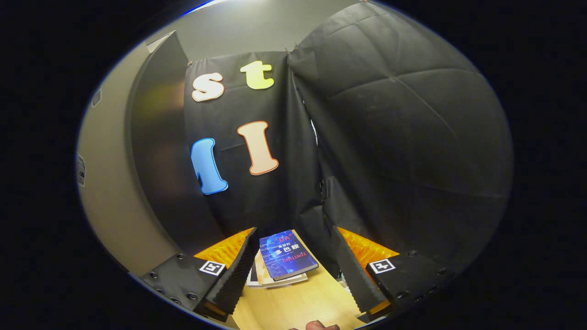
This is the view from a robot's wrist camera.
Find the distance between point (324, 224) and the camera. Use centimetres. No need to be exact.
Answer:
It's about 84 centimetres away.
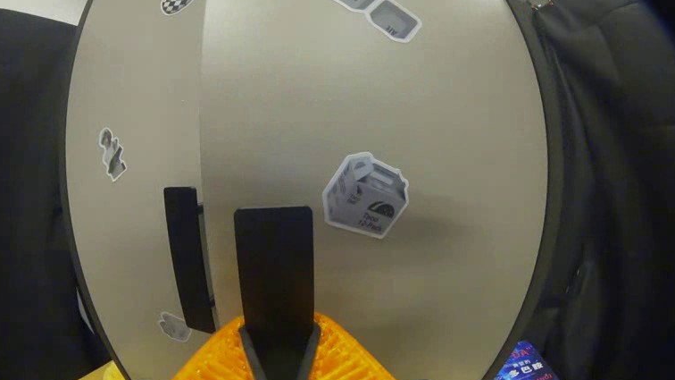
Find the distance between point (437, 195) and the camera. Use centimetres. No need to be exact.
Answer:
It's about 19 centimetres away.
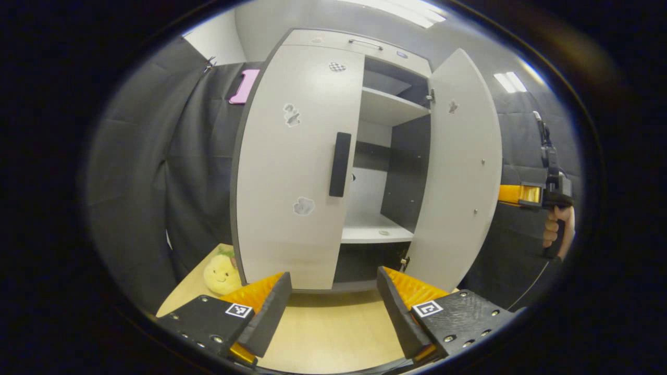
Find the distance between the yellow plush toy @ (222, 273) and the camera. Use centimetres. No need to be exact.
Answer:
It's about 39 centimetres away.
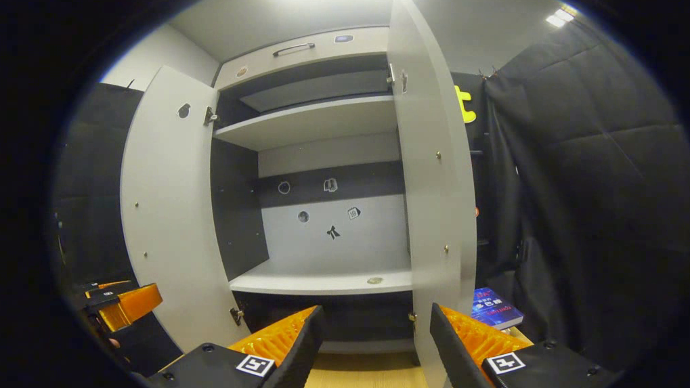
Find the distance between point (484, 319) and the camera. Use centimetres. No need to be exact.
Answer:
It's about 43 centimetres away.
